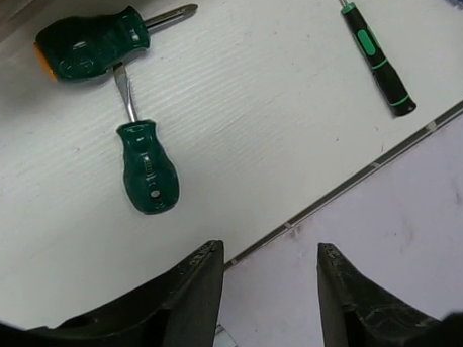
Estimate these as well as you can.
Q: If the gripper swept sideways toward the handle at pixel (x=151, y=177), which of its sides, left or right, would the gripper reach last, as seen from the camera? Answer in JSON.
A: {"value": "left"}
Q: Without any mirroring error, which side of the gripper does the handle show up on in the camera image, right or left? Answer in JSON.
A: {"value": "left"}
